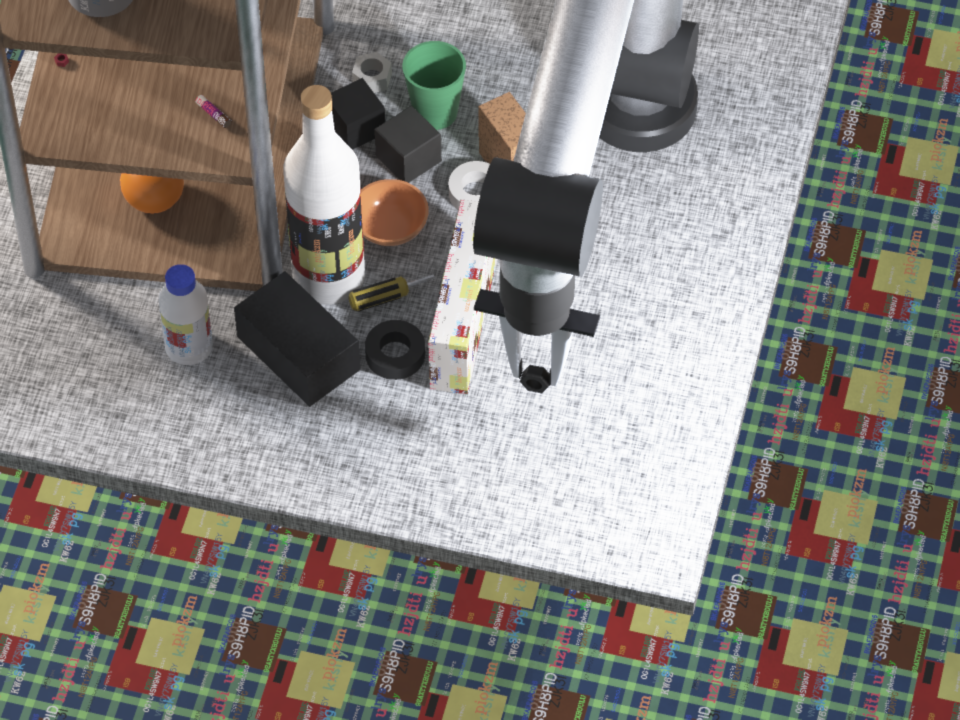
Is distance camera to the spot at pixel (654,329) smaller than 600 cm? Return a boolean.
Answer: True
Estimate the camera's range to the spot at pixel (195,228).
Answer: 385 cm
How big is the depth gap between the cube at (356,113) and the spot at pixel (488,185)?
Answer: 54 cm
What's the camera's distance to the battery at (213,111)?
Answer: 369 cm
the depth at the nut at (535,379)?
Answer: 358 cm
